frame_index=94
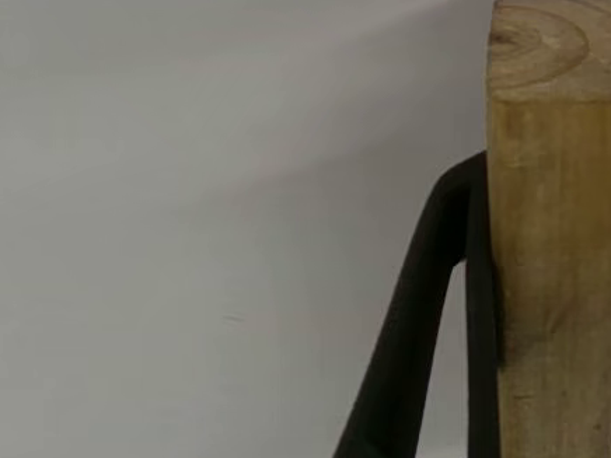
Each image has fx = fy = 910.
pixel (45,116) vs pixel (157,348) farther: Pixel (157,348).
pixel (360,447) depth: 3.2 inches.
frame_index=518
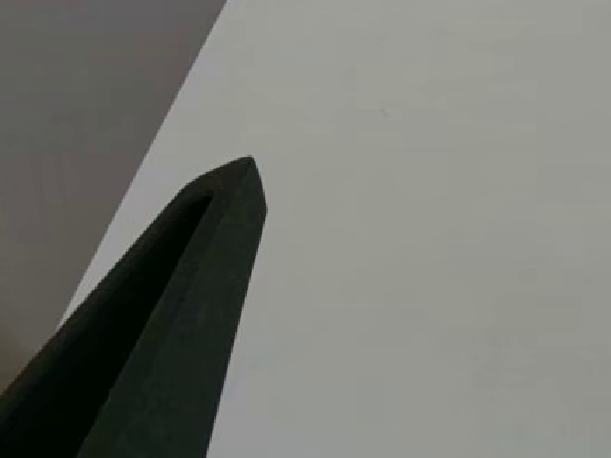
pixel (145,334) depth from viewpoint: 3.8 inches.
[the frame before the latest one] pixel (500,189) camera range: 3.9 inches.
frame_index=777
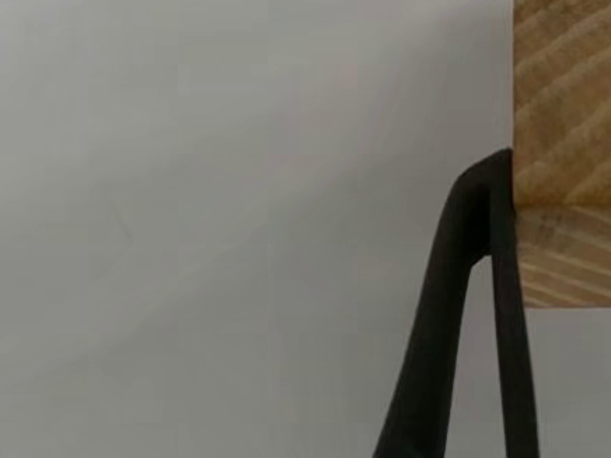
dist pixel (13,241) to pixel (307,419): 2.5 inches.
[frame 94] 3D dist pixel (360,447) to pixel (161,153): 3.0 inches.
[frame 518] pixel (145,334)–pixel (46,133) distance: 34.5 inches.
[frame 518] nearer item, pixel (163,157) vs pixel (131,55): Pixel (163,157).
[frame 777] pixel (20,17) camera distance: 6.8 inches.
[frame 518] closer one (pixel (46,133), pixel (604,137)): Pixel (604,137).
